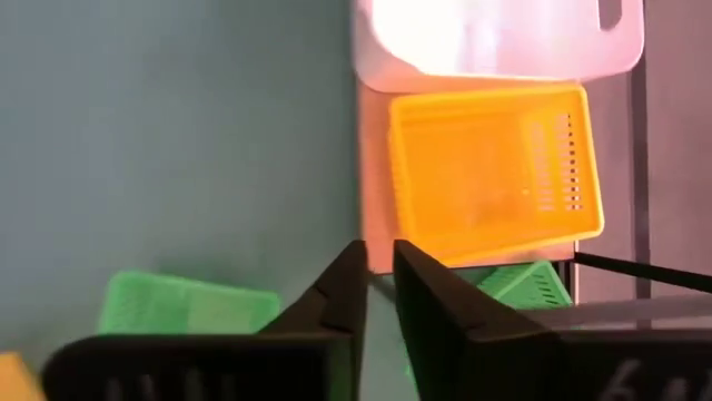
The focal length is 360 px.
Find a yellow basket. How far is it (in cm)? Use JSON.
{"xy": [493, 159], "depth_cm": 32.3}
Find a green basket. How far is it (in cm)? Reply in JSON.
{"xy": [157, 304], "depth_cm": 28.7}
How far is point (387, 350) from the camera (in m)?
0.33
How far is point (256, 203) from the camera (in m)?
0.31
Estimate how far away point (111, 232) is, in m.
0.28
